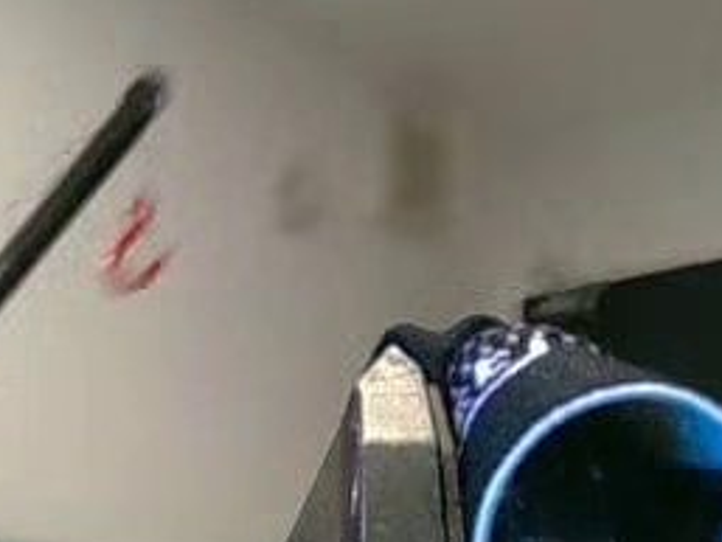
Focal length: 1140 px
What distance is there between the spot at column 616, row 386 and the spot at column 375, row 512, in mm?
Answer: Roughly 18 mm.
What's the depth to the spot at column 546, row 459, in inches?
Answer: 3.0 in or so.
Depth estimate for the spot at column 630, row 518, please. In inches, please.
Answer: Its depth is about 3.0 in.
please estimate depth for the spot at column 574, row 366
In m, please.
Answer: 0.079 m, roughly.
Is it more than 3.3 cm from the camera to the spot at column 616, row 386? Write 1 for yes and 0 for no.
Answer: 1
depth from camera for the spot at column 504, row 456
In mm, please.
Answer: Roughly 76 mm from the viewpoint.
